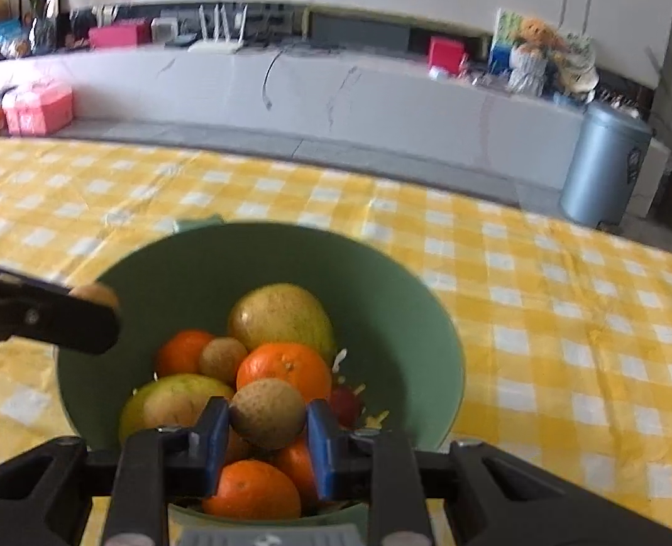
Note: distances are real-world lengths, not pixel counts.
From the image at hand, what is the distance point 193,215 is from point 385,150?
1.350m

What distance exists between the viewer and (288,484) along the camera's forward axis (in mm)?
191

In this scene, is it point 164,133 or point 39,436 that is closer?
point 39,436

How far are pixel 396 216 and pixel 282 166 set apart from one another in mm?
158

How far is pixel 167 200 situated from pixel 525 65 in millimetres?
1556

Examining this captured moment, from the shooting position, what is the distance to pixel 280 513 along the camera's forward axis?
17.9 centimetres

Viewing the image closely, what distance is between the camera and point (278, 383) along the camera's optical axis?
14.7 centimetres

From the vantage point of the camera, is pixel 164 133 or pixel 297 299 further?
pixel 164 133

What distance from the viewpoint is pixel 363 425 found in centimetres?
27.4

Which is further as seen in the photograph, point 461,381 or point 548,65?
point 548,65

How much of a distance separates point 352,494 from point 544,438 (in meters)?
0.237

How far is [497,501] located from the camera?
0.213ft

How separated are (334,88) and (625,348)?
145.8cm

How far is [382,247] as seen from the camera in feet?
1.429

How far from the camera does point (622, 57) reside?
4.930 feet

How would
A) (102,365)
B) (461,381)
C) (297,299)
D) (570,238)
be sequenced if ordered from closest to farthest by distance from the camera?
(461,381)
(102,365)
(297,299)
(570,238)

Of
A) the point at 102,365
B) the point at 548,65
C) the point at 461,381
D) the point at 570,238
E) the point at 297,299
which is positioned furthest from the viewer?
the point at 548,65

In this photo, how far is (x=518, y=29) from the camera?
153.4cm

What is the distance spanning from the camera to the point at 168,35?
1.777m

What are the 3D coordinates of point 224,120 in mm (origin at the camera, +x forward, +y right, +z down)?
(1719, -417, -594)

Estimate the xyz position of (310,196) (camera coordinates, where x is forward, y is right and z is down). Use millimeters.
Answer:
(497, -26, -81)

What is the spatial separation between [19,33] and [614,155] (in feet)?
8.356

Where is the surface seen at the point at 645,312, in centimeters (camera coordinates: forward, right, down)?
(40.5, 31.9, 3.5)
